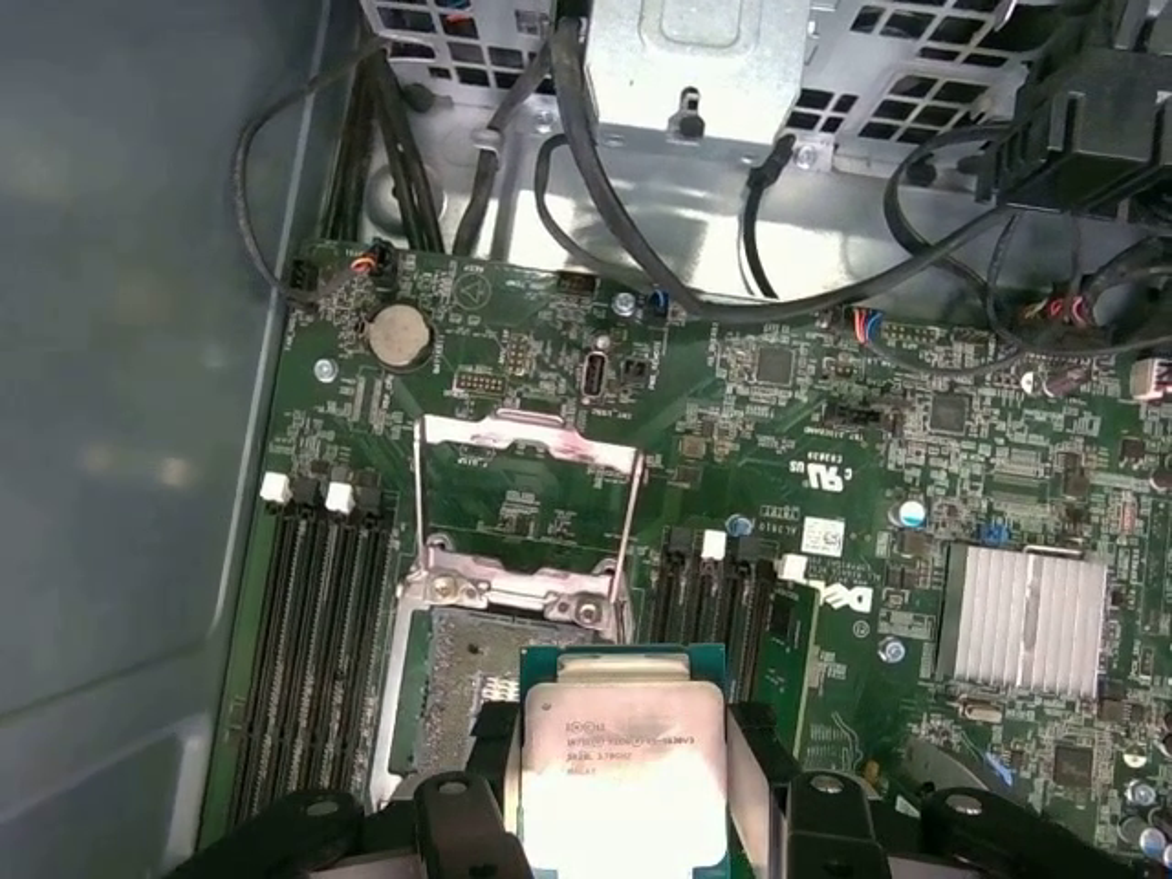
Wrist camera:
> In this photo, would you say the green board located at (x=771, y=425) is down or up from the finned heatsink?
up
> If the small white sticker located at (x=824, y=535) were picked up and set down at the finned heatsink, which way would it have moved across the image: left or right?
right
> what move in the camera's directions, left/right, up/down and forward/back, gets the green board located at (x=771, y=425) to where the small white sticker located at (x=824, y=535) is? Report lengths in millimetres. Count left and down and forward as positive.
[-16, 35, -3]
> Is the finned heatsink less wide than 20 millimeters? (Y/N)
N
